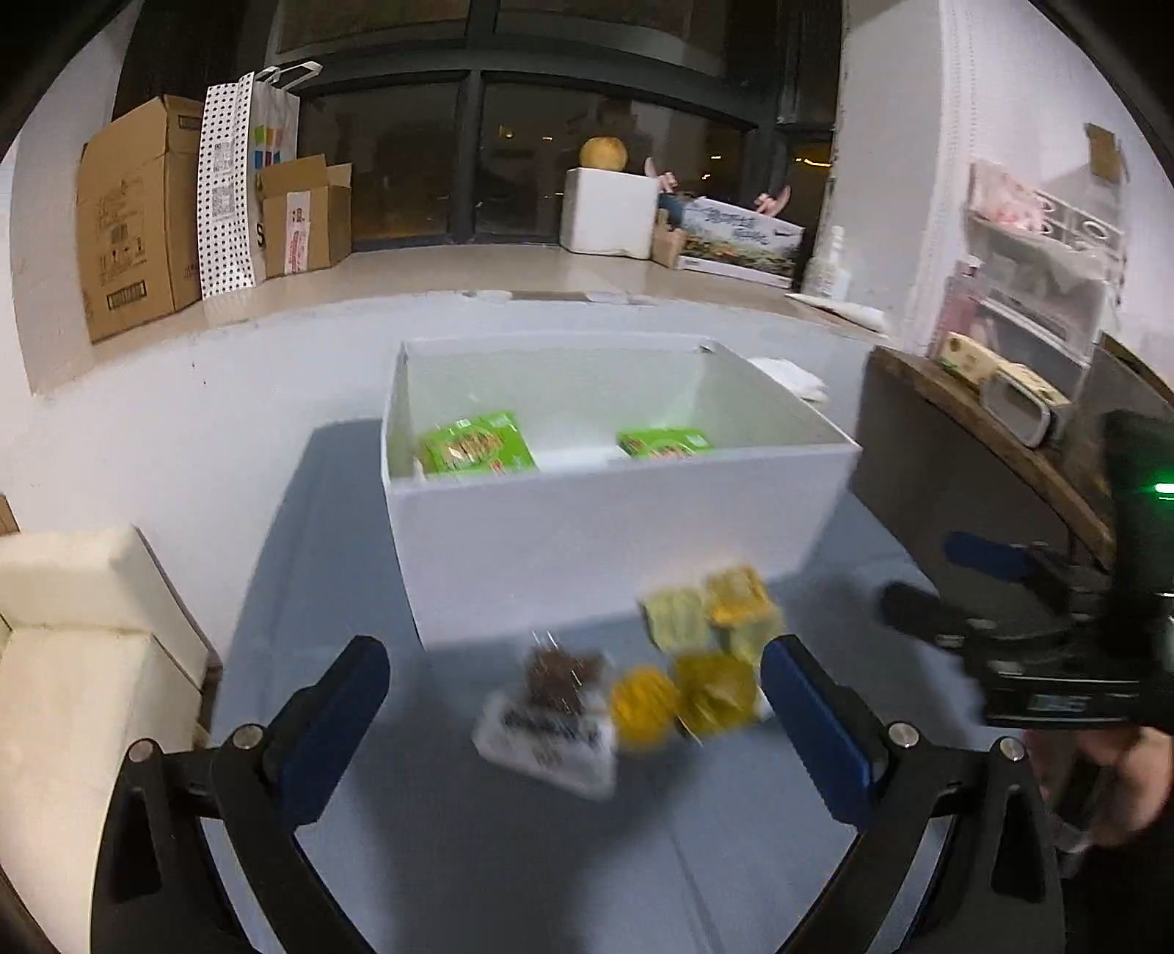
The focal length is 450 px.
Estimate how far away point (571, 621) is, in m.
0.275
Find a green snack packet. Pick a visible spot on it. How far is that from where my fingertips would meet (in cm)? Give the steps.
Where the fingertips would meet: pixel (578, 625), depth ≈ 13.1 cm
Green snack packet: pixel (658, 442), depth ≈ 42.7 cm
Forward = object depth − fingertip depth = 42.7 − 13.1 = 29.6 cm
Right of the fingertips ≈ 7.6 cm
Down from the fingertips ≈ -9.8 cm
Straight-line distance = √(forward² + right² + down²) = √(29.6² + 7.6² + (-9.8)²) = 32.1 cm
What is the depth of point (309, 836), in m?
0.147
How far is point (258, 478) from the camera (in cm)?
48.0
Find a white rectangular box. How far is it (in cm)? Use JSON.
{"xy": [564, 541], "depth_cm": 22.4}
